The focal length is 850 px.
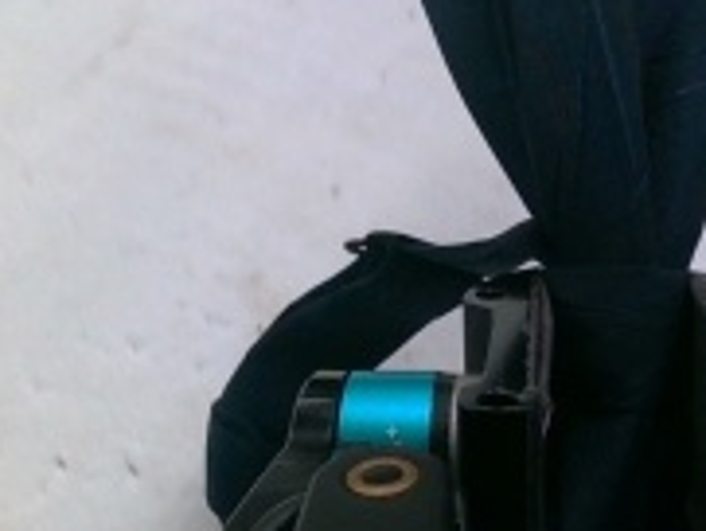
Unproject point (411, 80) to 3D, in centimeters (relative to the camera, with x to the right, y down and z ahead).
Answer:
(1.7, -5.1, 23.8)

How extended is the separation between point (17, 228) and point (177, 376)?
58 mm

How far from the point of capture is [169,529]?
0.171m

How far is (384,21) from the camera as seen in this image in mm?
252

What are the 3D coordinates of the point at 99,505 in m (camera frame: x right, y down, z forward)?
(-0.048, 0.047, 0.176)

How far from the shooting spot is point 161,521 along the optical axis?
0.172 metres

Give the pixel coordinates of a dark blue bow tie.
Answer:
(622,130)

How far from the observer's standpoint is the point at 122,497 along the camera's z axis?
0.176m

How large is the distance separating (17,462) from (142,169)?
77mm

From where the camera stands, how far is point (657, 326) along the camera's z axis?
0.311 ft

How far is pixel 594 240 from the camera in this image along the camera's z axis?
0.099 metres

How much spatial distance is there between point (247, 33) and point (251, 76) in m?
0.018

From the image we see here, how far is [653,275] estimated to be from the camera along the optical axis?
97 mm

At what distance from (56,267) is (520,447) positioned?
159 millimetres

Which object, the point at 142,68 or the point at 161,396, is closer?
the point at 161,396

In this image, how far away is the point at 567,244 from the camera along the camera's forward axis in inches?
3.93

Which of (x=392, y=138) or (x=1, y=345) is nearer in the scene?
(x=1, y=345)

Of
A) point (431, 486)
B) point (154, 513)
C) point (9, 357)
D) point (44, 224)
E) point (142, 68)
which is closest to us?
point (431, 486)
